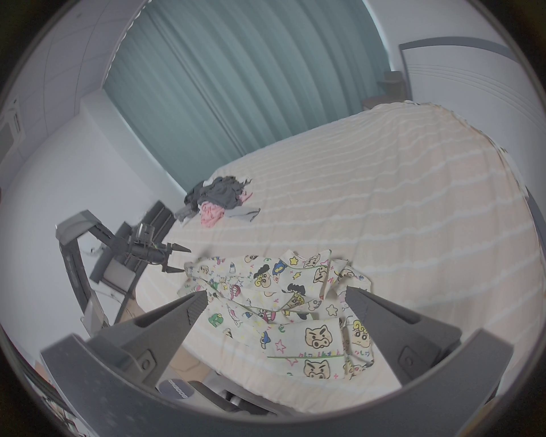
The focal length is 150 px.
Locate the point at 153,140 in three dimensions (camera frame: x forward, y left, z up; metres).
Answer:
(1.743, 1.868, 1.211)

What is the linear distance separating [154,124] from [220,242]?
2.27 meters

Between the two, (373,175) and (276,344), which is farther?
(373,175)

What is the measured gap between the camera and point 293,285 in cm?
28.3

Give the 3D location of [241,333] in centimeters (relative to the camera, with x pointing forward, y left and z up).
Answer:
(29.6, 7.5, -27.4)

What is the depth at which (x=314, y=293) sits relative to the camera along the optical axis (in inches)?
9.40

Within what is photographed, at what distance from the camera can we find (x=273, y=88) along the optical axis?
1082mm

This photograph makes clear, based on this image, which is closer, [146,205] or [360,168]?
[360,168]

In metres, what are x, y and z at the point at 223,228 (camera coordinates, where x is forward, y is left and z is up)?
(0.667, 0.229, -0.044)

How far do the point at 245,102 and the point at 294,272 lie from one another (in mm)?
1602

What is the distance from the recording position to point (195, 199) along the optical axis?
32.84 inches

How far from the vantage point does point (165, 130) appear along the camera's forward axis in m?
1.59

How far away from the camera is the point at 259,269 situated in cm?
39.6

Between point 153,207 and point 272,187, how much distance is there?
2390 mm

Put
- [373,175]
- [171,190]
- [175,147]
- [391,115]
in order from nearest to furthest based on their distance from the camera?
[373,175] → [391,115] → [175,147] → [171,190]

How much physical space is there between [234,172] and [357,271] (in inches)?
45.11

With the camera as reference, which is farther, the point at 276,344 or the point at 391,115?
the point at 391,115

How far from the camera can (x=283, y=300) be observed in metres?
0.32

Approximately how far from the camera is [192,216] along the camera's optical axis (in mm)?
973

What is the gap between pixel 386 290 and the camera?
21.9 cm

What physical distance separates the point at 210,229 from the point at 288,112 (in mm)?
1285

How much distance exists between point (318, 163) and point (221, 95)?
53.83 inches

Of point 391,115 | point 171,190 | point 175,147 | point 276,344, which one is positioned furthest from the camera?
point 171,190
